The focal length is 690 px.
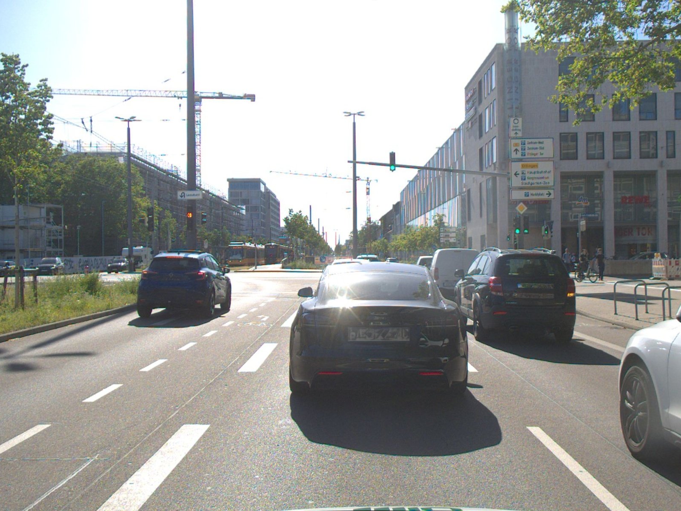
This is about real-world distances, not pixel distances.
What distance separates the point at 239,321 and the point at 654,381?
1221 centimetres

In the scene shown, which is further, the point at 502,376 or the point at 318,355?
the point at 502,376

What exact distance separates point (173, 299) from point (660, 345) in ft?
42.5

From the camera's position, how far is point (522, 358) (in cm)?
1058

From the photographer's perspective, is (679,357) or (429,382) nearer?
(679,357)

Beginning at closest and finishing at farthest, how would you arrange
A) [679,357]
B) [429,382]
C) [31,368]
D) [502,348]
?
[679,357] < [429,382] < [31,368] < [502,348]

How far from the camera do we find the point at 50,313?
50.2 feet

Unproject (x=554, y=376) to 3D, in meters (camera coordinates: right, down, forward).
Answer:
(2.86, 1.53, 9.05)

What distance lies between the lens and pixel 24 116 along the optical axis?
57.5 ft

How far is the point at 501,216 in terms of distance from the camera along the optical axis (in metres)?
66.2

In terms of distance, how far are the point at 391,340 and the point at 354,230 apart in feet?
199

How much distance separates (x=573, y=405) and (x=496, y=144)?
2429 inches

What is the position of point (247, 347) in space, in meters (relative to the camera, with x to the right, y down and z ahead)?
(-1.58, 1.49, 11.79)

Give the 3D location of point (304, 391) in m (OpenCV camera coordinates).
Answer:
(-0.39, 1.41, 7.52)

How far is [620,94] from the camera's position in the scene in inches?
913

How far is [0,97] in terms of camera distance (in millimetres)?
16598

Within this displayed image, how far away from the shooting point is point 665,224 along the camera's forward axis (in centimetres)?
6500

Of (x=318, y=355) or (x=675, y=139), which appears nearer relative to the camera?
(x=318, y=355)

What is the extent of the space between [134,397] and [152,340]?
5165 mm

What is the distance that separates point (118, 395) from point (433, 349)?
357cm

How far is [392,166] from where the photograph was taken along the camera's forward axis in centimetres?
3188

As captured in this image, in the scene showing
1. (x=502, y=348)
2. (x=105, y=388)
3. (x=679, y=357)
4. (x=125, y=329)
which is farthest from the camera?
(x=125, y=329)

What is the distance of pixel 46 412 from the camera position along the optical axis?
6876mm
